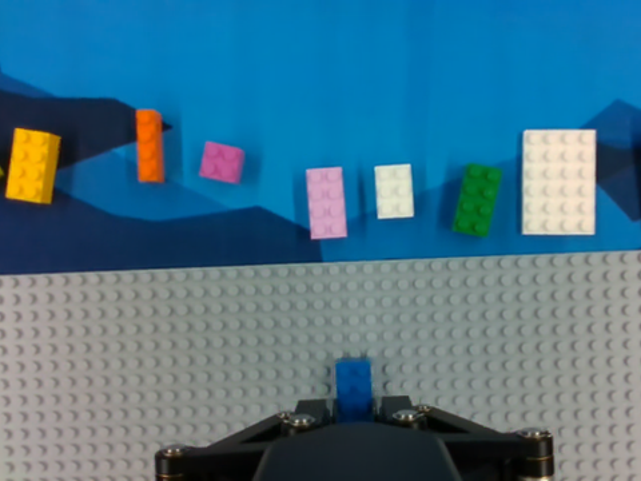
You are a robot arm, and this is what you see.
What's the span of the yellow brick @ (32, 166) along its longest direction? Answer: 3.2 centimeters end to end.
